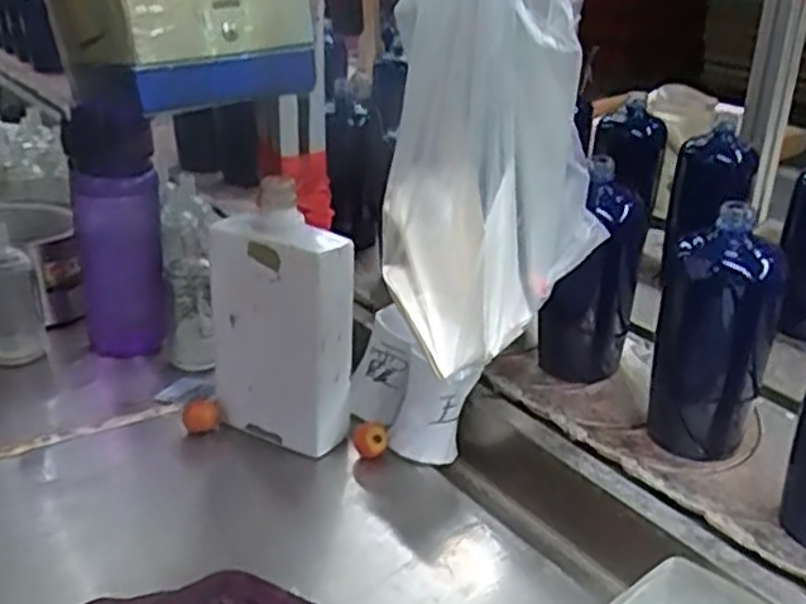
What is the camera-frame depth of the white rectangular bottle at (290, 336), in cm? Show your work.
Edges: (294, 213), (293, 453)
True size across the view ≈ 19.0 cm
Apparent size = √((294 − 293)² + (453 − 213)²) = 240 px
Focal length ≈ 850 px
Depth = focal length × true size ÷ apparent size = 850 × 19.0 ÷ 240 = 67.3 cm
